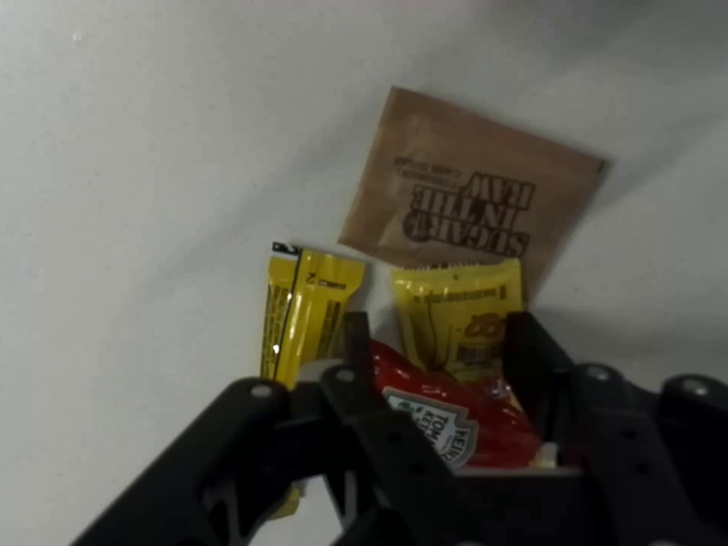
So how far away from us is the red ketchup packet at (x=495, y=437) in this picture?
From the lens, the red ketchup packet at (x=495, y=437) is about 181 millimetres away.

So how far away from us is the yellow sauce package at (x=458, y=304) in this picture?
From the lens, the yellow sauce package at (x=458, y=304) is about 174 millimetres away.

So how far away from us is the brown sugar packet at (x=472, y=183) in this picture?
From the lens, the brown sugar packet at (x=472, y=183) is about 164 millimetres away.

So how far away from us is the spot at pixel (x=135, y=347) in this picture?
From the lens, the spot at pixel (x=135, y=347) is about 194 millimetres away.

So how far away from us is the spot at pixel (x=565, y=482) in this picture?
From the lens, the spot at pixel (x=565, y=482) is about 95 millimetres away.

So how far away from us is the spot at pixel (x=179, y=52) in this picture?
From the lens, the spot at pixel (x=179, y=52) is about 159 millimetres away.

